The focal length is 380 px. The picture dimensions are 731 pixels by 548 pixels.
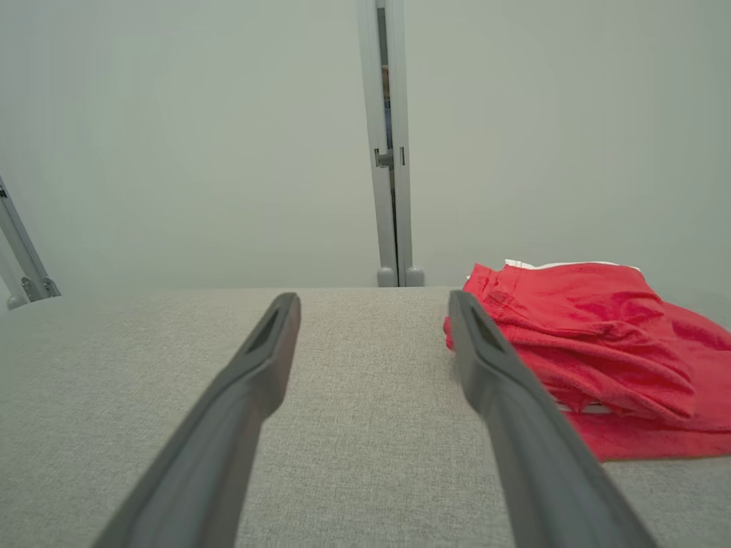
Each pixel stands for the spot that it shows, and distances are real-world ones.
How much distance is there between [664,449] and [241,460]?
0.29 metres

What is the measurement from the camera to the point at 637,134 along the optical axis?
2.231ft

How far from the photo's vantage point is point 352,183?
806 mm

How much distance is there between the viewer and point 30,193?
942mm

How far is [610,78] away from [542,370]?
2.112ft

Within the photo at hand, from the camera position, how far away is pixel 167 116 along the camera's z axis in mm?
802

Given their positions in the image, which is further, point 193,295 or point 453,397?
point 193,295

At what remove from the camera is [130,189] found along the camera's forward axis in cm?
89.3

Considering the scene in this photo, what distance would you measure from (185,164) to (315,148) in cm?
30.9

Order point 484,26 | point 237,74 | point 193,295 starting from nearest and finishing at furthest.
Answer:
point 193,295, point 484,26, point 237,74

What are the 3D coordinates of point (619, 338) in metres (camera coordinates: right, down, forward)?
(0.171, 0.043, 0.254)

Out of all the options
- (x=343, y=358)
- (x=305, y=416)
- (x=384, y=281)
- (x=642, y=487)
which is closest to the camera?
(x=642, y=487)

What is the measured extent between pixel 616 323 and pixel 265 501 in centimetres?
26.2

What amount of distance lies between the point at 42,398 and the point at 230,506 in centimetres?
42.5

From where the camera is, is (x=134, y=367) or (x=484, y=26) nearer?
(x=134, y=367)

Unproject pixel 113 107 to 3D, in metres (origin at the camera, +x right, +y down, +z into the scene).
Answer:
(-0.558, -0.368, 0.810)

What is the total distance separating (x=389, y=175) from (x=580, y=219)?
1.300ft

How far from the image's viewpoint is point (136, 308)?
1.706 feet

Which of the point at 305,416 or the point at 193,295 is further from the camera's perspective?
the point at 193,295

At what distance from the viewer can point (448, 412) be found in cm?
29.6

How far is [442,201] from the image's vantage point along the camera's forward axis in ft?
2.59

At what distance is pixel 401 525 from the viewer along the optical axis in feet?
0.74

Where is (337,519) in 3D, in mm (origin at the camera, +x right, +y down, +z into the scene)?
(-17, 153, 232)
